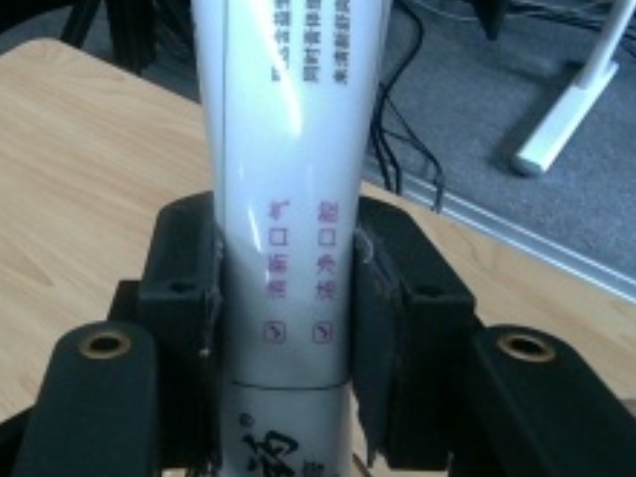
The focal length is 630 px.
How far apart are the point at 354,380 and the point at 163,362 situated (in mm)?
31

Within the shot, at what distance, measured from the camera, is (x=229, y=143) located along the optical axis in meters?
0.086

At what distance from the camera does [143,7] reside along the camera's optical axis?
4.682ft

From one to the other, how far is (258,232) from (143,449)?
0.129ft

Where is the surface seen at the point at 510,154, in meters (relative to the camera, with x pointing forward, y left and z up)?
(1.437, -0.407, 0.183)

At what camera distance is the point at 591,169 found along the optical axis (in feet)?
4.658

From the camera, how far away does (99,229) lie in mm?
401

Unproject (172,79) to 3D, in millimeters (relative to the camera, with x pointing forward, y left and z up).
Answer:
(1541, 369, 402)

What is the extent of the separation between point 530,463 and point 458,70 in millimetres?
1679

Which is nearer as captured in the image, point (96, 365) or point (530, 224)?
point (96, 365)

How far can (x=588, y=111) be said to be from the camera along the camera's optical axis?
5.102 ft

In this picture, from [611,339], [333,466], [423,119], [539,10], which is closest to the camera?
[333,466]

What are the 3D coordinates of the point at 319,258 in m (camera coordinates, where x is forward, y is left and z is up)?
(0.090, 0.000, -0.003)

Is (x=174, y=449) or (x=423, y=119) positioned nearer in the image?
(x=174, y=449)

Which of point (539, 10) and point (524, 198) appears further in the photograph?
point (539, 10)

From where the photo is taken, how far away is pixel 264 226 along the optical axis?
88 mm

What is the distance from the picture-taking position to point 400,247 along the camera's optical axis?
9.0cm

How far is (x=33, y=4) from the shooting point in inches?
54.81

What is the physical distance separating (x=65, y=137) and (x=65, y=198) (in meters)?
0.069

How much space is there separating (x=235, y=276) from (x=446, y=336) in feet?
0.098

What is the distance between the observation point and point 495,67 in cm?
166.2

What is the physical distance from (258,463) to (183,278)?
0.033 m

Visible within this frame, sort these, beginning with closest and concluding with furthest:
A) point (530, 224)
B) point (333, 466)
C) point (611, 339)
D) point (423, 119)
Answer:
point (333, 466)
point (611, 339)
point (530, 224)
point (423, 119)
